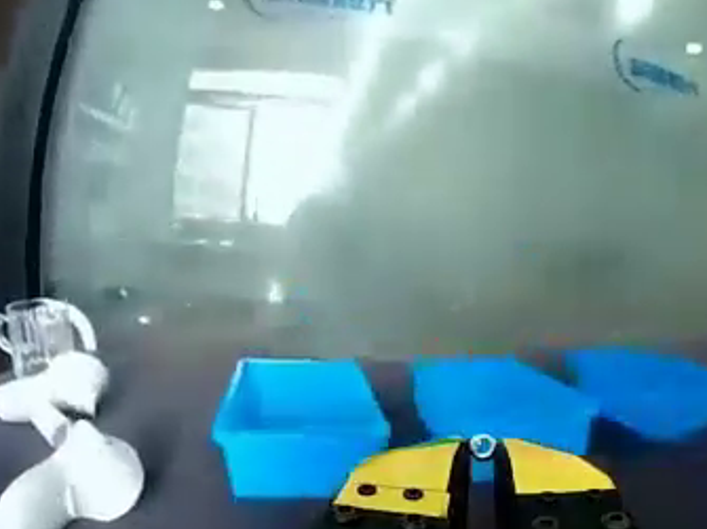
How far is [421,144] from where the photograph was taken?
0.62 meters

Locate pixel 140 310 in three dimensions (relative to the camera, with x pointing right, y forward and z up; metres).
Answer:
(-0.316, 0.599, -0.066)

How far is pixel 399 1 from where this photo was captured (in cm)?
59.5

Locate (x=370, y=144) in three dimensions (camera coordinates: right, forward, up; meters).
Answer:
(0.019, 0.613, 0.166)

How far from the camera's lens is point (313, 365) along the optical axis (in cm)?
41.9

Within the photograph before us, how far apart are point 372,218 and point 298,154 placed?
13.6cm

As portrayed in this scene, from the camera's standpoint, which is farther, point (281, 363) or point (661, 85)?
point (661, 85)

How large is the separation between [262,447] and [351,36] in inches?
21.59

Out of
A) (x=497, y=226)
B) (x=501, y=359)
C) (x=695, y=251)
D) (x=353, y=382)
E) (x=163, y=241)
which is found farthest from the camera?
(x=695, y=251)

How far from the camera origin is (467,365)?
17.31 inches

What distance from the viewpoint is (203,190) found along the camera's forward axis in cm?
59.5

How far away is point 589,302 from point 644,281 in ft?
0.44

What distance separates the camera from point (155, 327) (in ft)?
1.98

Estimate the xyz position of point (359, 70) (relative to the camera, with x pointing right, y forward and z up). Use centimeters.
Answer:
(-0.3, 60.0, 27.3)

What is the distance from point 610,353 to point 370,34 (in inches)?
21.43

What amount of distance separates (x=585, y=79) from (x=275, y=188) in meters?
0.54

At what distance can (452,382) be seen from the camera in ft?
1.43

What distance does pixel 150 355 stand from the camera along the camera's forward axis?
56.8cm

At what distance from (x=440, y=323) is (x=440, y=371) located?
0.720ft

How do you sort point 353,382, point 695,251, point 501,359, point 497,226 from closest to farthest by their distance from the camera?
point 353,382
point 501,359
point 497,226
point 695,251

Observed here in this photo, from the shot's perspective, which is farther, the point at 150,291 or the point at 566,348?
the point at 566,348

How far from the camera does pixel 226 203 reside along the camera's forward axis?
0.60 m

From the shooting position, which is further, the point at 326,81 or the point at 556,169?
the point at 556,169
